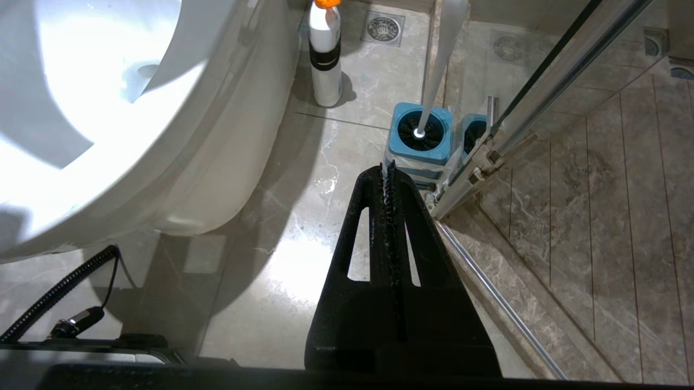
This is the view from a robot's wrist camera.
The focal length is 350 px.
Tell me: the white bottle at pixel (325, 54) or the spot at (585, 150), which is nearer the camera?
The white bottle at pixel (325, 54)
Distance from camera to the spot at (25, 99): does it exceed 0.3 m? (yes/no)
Yes
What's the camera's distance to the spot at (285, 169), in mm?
717 mm
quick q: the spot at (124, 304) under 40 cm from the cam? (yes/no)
No
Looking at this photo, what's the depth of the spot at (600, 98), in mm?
783 mm
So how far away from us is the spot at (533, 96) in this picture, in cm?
30.5 cm
